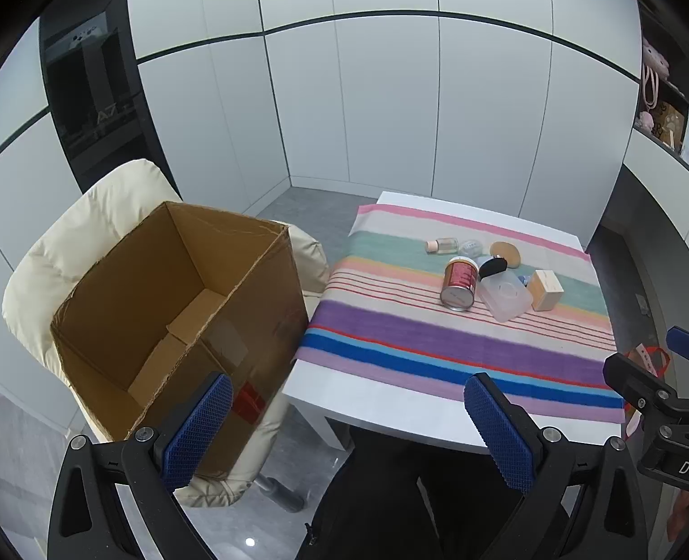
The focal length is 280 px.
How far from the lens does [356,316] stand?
1.391 ft

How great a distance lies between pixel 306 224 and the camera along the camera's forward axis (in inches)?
55.61

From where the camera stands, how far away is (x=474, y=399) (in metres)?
0.09

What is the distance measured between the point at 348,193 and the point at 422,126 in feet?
2.04

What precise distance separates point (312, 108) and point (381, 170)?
512 millimetres

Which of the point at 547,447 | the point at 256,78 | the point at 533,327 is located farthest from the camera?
the point at 256,78

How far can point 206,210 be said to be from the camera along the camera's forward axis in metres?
0.36

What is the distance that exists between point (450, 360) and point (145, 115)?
1.23m

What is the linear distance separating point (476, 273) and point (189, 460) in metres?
0.44

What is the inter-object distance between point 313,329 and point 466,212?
458 mm

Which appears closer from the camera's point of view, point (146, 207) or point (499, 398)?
point (499, 398)

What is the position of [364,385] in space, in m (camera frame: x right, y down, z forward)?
(0.026, 0.139, 0.346)

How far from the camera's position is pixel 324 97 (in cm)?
120.3

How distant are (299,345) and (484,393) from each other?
1.138 feet

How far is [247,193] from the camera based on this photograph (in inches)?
55.36

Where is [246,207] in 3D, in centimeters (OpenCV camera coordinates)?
(-54.4, -40.3, 143.4)

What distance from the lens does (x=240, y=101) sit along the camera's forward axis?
3.659 feet

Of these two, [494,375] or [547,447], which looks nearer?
[547,447]

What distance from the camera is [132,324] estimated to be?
37.9cm

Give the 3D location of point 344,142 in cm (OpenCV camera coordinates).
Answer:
(-0.4, -73.8, 136.2)

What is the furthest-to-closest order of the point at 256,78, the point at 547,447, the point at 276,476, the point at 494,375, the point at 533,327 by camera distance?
the point at 256,78 > the point at 276,476 > the point at 533,327 > the point at 494,375 > the point at 547,447

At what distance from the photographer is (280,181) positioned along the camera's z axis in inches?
64.02

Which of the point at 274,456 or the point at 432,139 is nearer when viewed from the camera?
the point at 274,456
